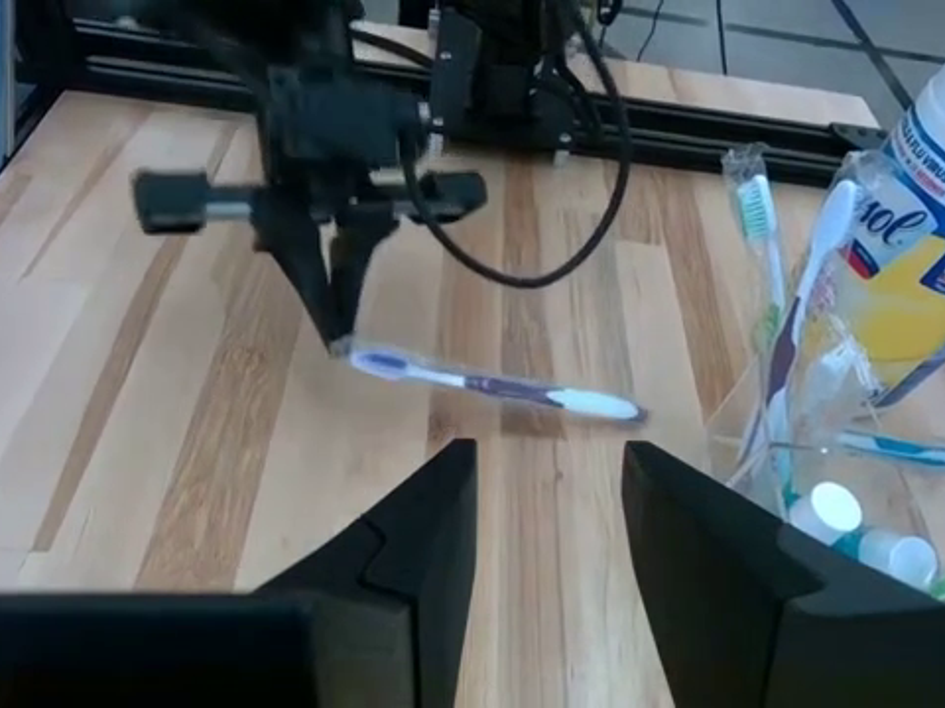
If this image were a map with north pointing down, which of the loose toothbrush at (491,384) or the white cap at (825,514) would lie further north? Answer: The white cap
Hauling the loose toothbrush at (491,384) over to the white cap at (825,514), which side of the loose toothbrush at (491,384) is the leading side, right or left? Answer: Right
Scanning the image from left to right, is the white cap at (825,514) passed before the loose toothbrush at (491,384)? Answer: No
Using a depth slice that isolates whichever of the loose toothbrush at (491,384) and the white cap at (825,514) is nearer, would the slice exclude the white cap at (825,514)? Answer: No
In OpenGL-style texture coordinates with v = 0 at the bottom of the image, which has the greater v, the white cap at (825,514) or the loose toothbrush at (491,384)? Answer: The loose toothbrush
Suppose one were moved onto the camera's line of sight to the other, both keeping their distances. Which of the white cap at (825,514) or the loose toothbrush at (491,384) would be blocked? Answer: The loose toothbrush
